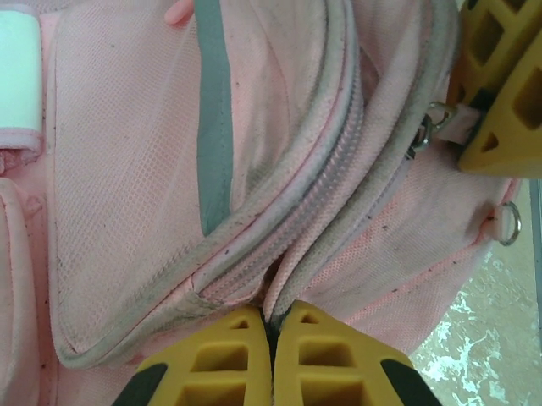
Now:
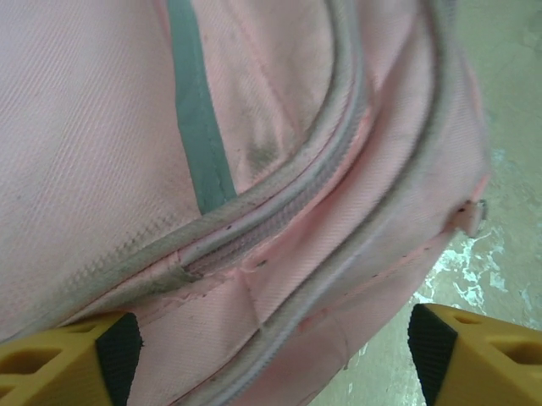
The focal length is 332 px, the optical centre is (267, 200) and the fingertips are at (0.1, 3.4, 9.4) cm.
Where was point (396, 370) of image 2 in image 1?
out of view
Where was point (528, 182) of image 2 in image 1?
[518, 280]
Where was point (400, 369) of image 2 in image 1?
out of view
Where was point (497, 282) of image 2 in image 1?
[497, 393]
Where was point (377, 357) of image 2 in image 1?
out of view
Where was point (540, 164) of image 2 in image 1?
[528, 261]
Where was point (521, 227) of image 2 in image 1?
[515, 329]
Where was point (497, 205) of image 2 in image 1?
[489, 306]
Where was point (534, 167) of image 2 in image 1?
[522, 263]
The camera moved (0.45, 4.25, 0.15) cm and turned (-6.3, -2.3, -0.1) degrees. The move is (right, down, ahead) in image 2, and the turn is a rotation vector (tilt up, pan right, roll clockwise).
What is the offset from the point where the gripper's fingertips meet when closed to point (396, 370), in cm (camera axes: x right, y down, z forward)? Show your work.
In image 1: out of view, so can't triangulate
Depth by eye ≈ 18.2 cm
Right of the camera ≈ 7.2 cm
Down from the camera ≈ 9.4 cm
Offset = (right, down, depth) − fingertips = (7.2, 9.4, 18.2) − (0.1, 3.4, 9.4) = (7.1, 6.0, 8.8) cm
If I closed now, would that point be between the fingertips? no
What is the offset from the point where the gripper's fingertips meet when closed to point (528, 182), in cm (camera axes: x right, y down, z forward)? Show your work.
In image 1: (518, 280)
Lens distortion: small
With the camera's turn undone = (518, 280) rotated by (6.3, 2.3, 0.1) degrees = (534, 245)
Shift in y = 245 − 182 = 63 px
Pixels from centre = 245 − 200 = 45 px
Depth = (focal length × move down − pixels from centre × move ahead) ÷ shift = (332 × 4.25 − 45 × 0.15) ÷ 63 = (1411 − 6.75) ÷ 63 = 1404.25 ÷ 63 = 22.3 cm
Right of the camera ≈ 17.9 cm
Down from the camera ≈ -1.3 cm
Offset = (right, down, depth) − fingertips = (17.9, -1.3, 22.3) − (0.1, 3.4, 9.4) = (17.8, -4.7, 12.9) cm
If I closed now, would that point be between the fingertips? no
